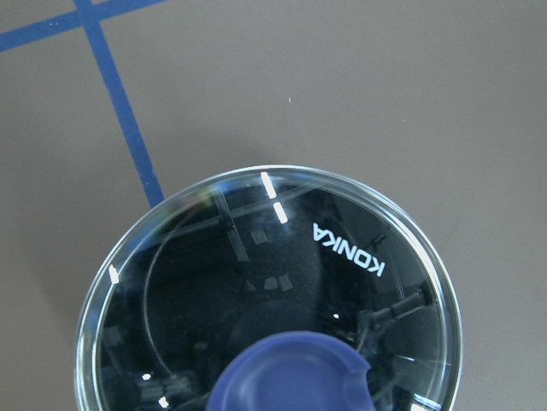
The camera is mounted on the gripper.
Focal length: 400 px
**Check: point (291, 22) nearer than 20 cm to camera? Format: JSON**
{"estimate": false}

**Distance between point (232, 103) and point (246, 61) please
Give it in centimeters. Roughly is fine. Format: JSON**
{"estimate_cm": 3}

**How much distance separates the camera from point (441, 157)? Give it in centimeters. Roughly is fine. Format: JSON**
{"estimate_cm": 27}

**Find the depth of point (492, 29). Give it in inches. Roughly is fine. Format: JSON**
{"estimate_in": 11}

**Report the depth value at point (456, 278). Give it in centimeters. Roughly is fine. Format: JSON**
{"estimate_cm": 28}

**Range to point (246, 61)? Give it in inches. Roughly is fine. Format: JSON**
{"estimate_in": 10}

